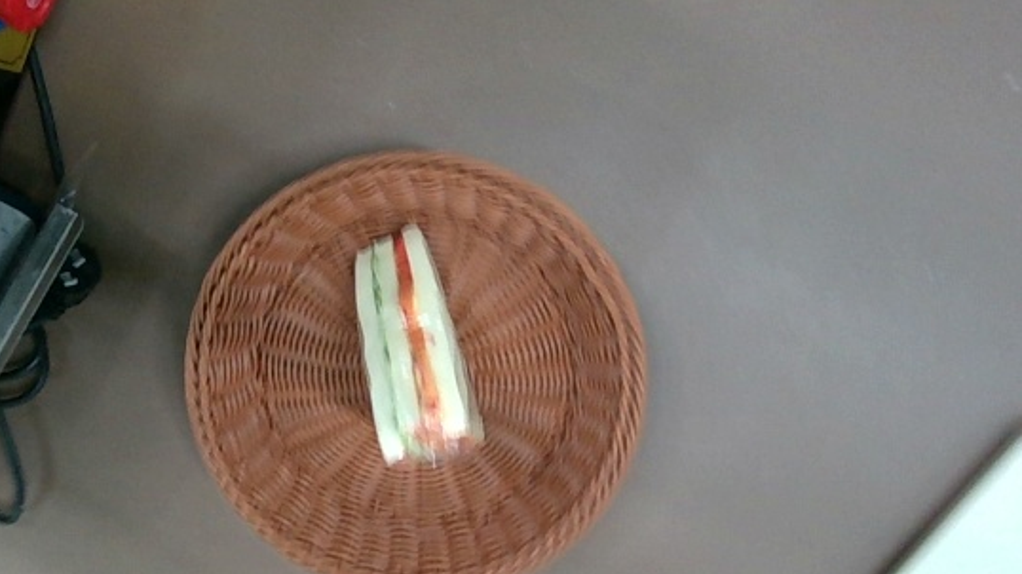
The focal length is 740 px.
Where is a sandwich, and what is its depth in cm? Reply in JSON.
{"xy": [415, 346], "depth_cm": 41.9}
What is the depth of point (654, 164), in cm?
47.4
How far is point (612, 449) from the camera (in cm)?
47.5
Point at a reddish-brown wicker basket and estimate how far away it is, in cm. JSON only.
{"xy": [282, 491], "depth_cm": 51.7}
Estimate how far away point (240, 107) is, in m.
0.481
